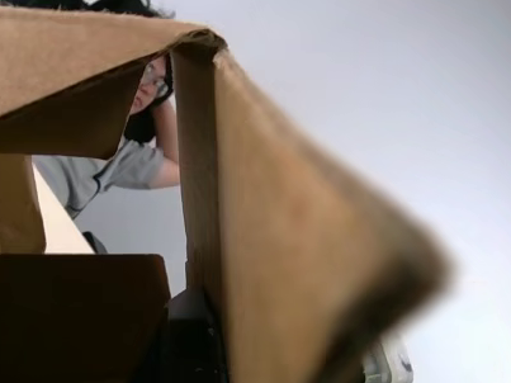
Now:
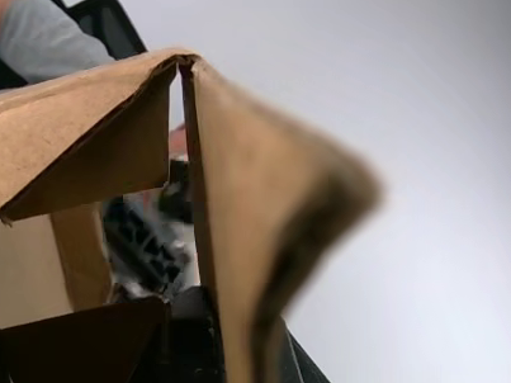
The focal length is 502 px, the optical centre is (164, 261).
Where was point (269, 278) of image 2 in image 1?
on the gripper
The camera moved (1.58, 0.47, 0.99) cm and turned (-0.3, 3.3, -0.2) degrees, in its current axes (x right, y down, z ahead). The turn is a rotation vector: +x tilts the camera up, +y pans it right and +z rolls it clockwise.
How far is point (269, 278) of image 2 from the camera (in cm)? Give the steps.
Same point in image 1: it moves with the camera, so can't triangulate
Estimated depth ~ 6.3 cm
